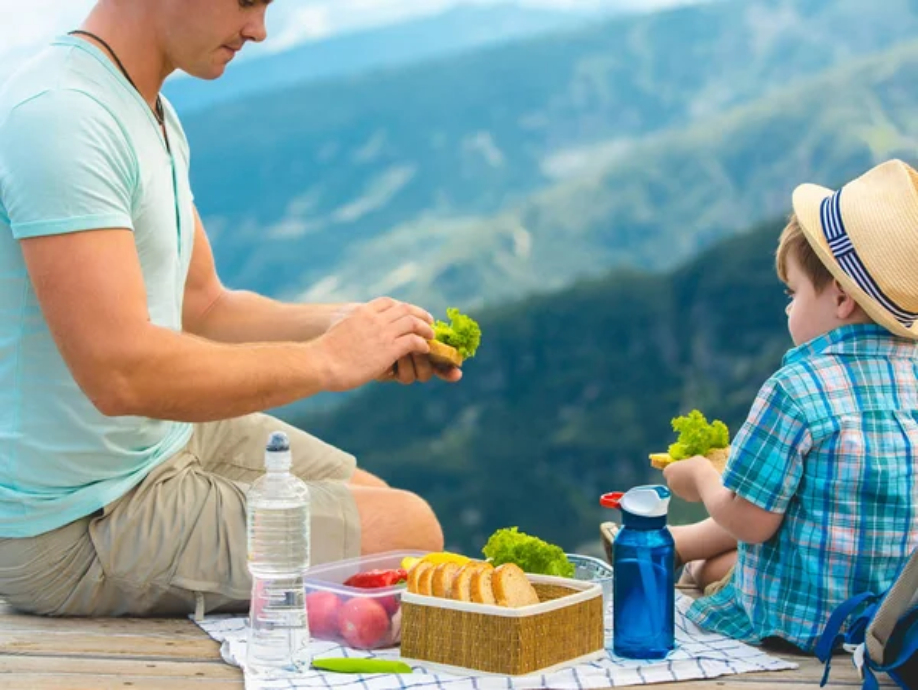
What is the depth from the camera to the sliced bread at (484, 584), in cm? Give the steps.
Opposite edges: (481, 563), (483, 604)
True size parallel to the image plane: about 9.1 cm
Size in pixels = sqrt((483 - 481)^2 + (604 - 563)^2) = 41 px
Focal length: about 1330 px
Distance = focal length * true size / size in pixels = 1330 * 9.1 / 41 = 295.2 cm
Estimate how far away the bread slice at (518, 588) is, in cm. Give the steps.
Opposite edges: (492, 590), (535, 590)
True size parallel to the image plane: about 9.9 cm
Size in pixels = 535 - 492 = 43 px
Distance = focal length * true size / size in pixels = 1330 * 9.9 / 43 = 306.2 cm
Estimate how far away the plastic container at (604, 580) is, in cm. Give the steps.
Opposite edges: (566, 553), (611, 646)
True size parallel to the image plane: about 28.4 cm
Size in pixels = sqrt((611 - 566)^2 + (646 - 553)^2) = 103 px
Distance = focal length * true size / size in pixels = 1330 * 28.4 / 103 = 366.7 cm
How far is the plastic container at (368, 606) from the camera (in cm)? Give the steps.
Opposite edges: (310, 635), (424, 554)
True size parallel to the image plane: about 34.1 cm
Size in pixels = sqrt((424 - 310)^2 + (635 - 554)^2) = 140 px
Distance = focal length * true size / size in pixels = 1330 * 34.1 / 140 = 323.9 cm
